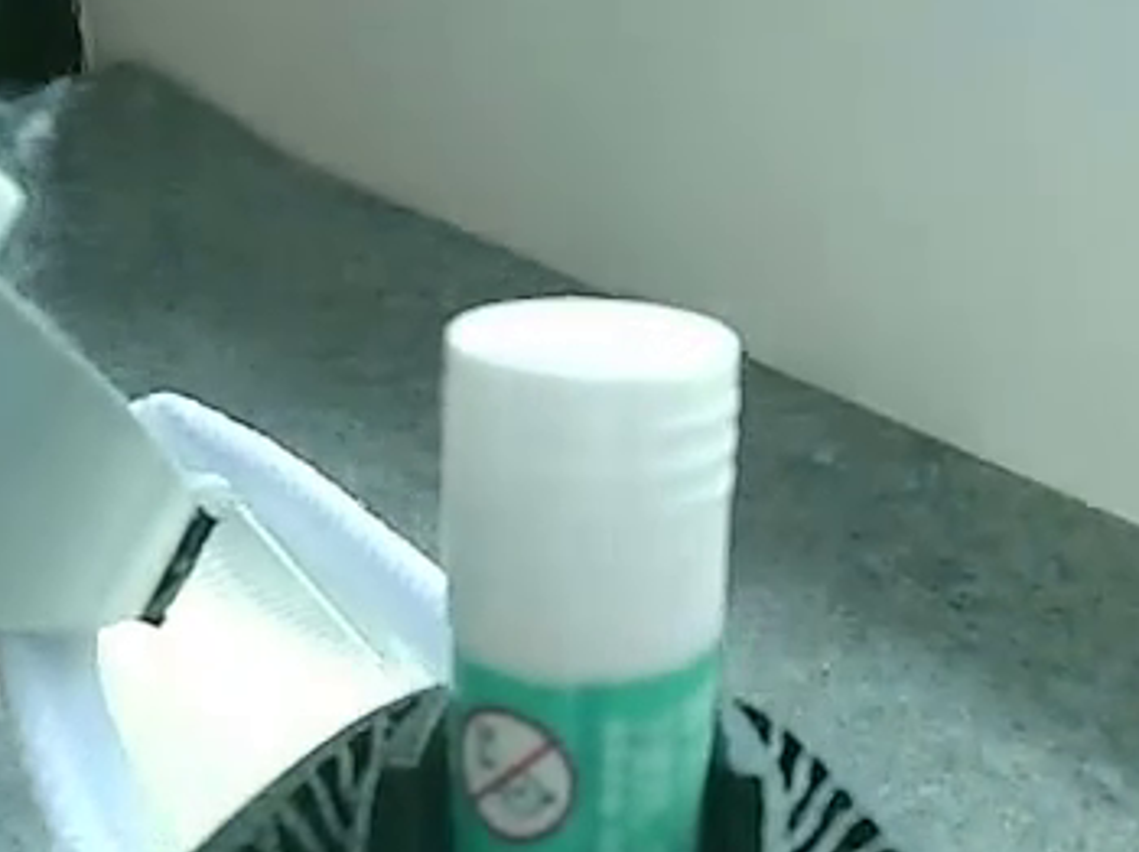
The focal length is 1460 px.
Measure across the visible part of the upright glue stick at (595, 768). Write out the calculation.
Physical size ≈ 2.0 cm
Endpoints: (454, 765), (705, 772)
Apparent size = √((705 - 454)² + (772 - 765)²) = 251 px
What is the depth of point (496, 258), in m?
0.573
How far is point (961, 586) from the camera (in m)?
0.435
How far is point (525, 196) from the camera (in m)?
0.566
